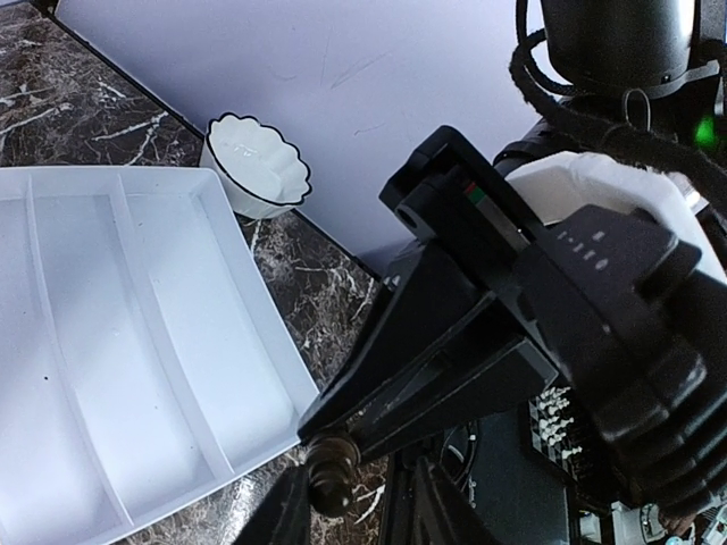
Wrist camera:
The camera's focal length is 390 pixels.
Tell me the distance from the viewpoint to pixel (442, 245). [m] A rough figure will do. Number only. 0.11
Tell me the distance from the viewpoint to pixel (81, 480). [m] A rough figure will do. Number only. 0.18
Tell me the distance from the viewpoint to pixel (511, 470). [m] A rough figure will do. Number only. 0.51
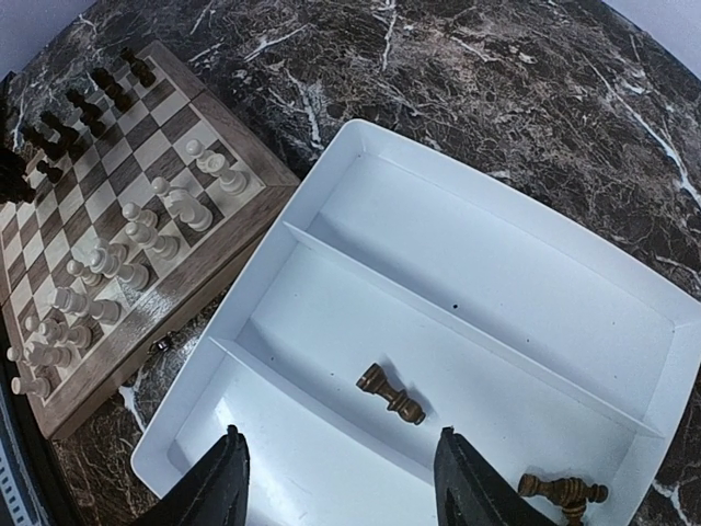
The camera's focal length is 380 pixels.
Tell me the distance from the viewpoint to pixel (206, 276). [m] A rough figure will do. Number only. 0.23
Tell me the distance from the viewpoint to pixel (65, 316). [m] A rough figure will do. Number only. 0.24
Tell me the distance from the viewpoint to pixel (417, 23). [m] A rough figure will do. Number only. 0.29
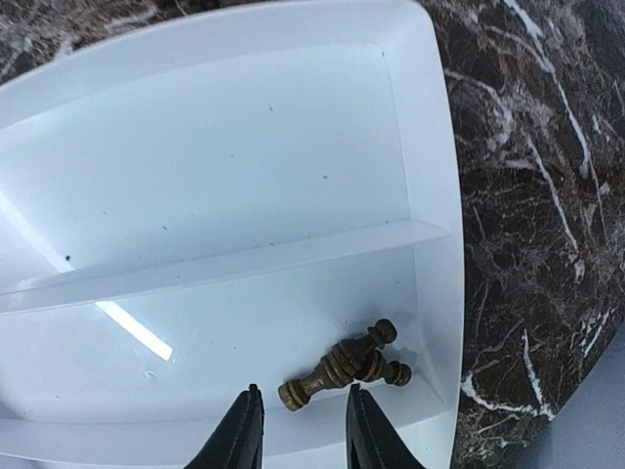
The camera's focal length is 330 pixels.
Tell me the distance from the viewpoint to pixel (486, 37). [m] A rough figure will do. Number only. 0.13
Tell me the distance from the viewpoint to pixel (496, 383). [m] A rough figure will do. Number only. 0.17
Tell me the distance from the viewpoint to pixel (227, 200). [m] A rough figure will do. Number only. 0.13
